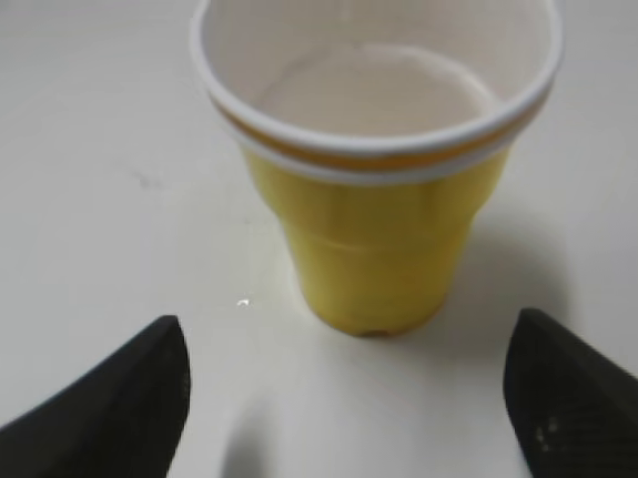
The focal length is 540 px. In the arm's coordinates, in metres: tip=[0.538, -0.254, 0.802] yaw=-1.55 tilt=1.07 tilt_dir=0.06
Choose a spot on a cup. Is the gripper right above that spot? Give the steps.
Cup: pixel (375, 222)
Where the gripper would land: (355, 405)
Error right in the picture ≈ 0.006 m
Error up in the picture ≈ 0.011 m
Picture right, in the arm's axes = (cos(yaw), sin(yaw)) = (cos(-1.55), sin(-1.55)) = (0.021, -1.000)
Picture up, in the arm's axes = (-sin(yaw), cos(yaw)) = (1.000, 0.021)
Move = error right · picture right + error up · picture up = 0.006 · (0.021, -1.000) + 0.011 · (1.000, 0.021) = (0.011, -0.006) m
Target = tip + move = (0.538, -0.254) + (0.011, -0.006) = (0.549, -0.260) m
Length of the move = √(0.011² + (-0.006)²) = 0.013 m
Lined up (within 0.02 m)? 0.013 < 0.02, so yes
